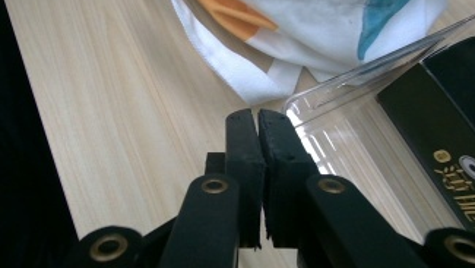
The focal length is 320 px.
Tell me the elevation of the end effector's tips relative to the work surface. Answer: 106 millimeters.
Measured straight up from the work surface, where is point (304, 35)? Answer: 49 millimeters.
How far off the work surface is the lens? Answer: 212 millimeters.
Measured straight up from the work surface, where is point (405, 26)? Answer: 56 millimeters.
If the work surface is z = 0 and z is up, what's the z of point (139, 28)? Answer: 0 millimeters.
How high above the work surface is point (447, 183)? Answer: 18 millimeters.
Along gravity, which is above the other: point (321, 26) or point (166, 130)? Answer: Point (321, 26).
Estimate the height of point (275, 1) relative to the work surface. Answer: 59 millimeters.
